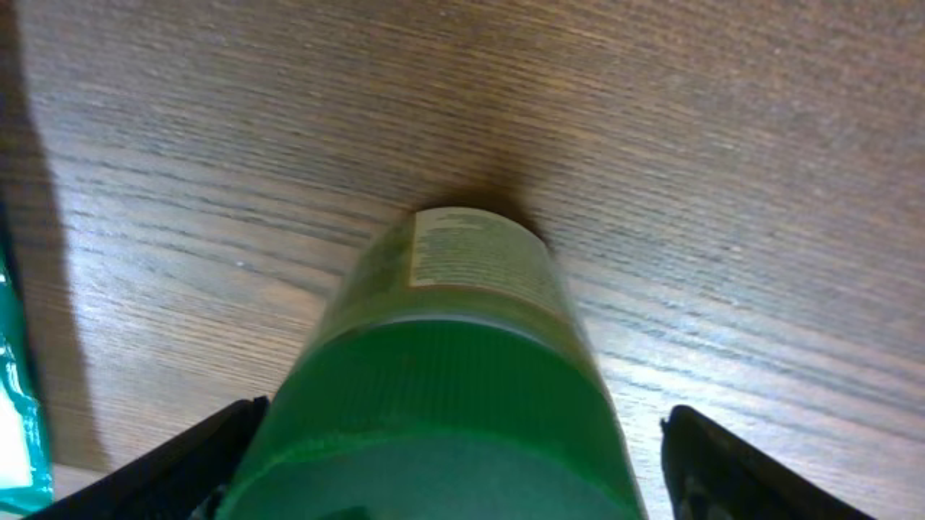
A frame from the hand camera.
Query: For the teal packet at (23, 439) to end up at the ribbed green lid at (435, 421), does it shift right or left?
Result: Right
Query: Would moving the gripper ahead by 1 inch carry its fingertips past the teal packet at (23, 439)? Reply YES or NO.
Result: NO
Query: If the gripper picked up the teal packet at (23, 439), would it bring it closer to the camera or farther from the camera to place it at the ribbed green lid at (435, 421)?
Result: Closer
